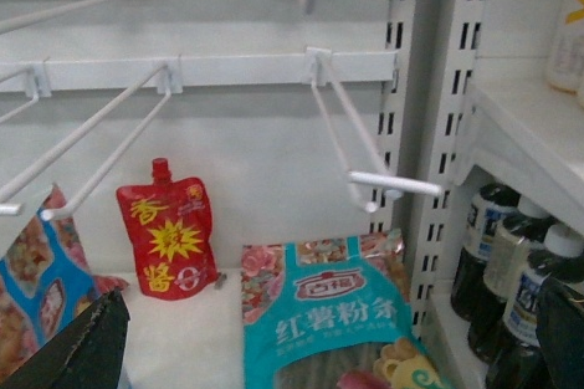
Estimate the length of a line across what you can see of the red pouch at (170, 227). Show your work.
Actual span ≈ 9.1 cm
Opposite edges: (131, 238), (211, 217)
Apparent span = √((211 - 131)² + (238 - 217)²) = 83 px
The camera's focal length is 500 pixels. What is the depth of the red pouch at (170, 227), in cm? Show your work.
Depth = focal length · actual span / apparent span = 500 · 9.1 / 83 = 54.8 cm
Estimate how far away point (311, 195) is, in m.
0.60
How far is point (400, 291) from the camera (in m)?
0.55
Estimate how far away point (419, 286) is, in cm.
68.4
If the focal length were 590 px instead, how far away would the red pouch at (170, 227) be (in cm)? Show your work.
Depth = focal length · actual span / apparent span = 590 · 9.1 / 83 = 64.7 cm
